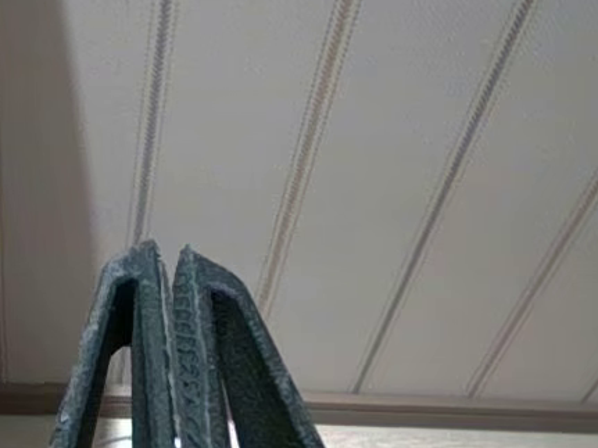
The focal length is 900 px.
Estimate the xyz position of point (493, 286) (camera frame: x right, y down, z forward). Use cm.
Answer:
(18.2, 6.3, 93.8)

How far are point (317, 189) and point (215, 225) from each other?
9.7cm

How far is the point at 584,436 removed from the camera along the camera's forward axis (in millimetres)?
1097

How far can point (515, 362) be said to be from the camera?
1.05 m

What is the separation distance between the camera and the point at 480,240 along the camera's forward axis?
2.903 ft

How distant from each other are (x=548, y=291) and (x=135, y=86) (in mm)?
481

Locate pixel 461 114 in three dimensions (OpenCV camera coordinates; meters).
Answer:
(0.121, -0.085, 0.763)

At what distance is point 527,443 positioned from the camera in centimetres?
107.0

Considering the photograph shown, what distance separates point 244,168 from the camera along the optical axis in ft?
2.56

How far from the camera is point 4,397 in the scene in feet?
3.22

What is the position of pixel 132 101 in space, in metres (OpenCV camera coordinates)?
(-0.133, -0.097, 0.709)

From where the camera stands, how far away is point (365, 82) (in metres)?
0.73

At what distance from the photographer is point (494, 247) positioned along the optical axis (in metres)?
0.89

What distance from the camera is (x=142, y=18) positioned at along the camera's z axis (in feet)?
2.15

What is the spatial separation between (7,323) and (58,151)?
0.27 meters
